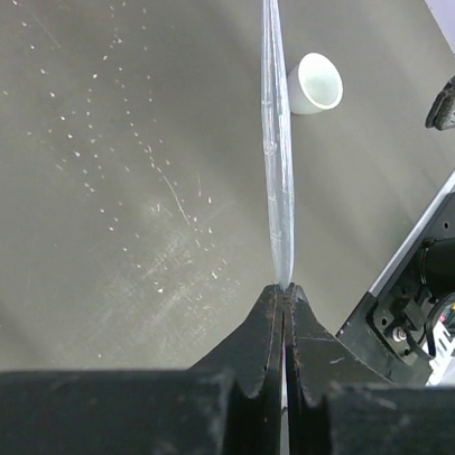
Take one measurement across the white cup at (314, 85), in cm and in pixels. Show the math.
True size: about 4.8 cm
Endpoints: (312, 53), (317, 112)
Size in pixels = sqrt((317 - 312)^2 + (112 - 53)^2) = 59 px
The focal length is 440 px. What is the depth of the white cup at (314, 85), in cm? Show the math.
Depth = focal length * true size / size in pixels = 440 * 4.8 / 59 = 35.8 cm
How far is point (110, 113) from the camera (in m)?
0.291
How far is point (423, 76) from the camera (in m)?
0.497
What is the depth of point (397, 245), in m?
0.436
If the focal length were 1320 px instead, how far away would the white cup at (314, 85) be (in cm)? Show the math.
Depth = focal length * true size / size in pixels = 1320 * 4.8 / 59 = 107.4 cm
